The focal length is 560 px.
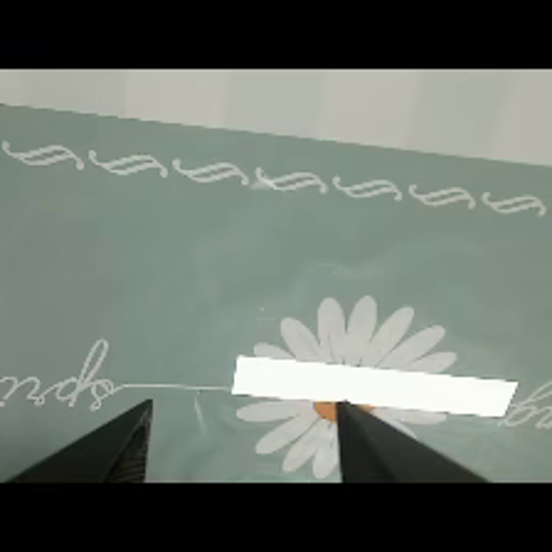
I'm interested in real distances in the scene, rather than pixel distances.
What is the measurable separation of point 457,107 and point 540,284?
0.11 metres

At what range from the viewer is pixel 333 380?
31.1 cm

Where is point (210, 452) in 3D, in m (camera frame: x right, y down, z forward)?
(-0.017, 0.084, 0.326)

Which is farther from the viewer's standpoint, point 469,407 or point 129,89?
point 469,407

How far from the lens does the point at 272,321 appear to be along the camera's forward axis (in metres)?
0.29

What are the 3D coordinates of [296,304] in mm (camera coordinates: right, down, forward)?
(29, -1, 284)

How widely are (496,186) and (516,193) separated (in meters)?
0.01

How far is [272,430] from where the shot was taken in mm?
323

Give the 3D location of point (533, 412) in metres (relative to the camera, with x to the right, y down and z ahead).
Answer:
(0.174, 0.062, 0.336)

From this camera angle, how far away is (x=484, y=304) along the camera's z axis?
29.6 centimetres

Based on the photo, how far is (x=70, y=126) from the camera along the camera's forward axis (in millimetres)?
231

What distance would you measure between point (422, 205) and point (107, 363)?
172 mm

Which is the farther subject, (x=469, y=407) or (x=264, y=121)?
(x=469, y=407)

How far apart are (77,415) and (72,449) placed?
0.16 metres

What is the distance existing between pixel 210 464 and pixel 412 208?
18.2cm

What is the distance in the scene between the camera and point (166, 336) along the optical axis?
11.19 inches

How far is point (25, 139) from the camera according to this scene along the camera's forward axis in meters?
0.23

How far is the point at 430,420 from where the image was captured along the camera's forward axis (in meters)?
0.33

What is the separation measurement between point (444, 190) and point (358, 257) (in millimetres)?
49

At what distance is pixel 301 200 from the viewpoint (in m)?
0.26
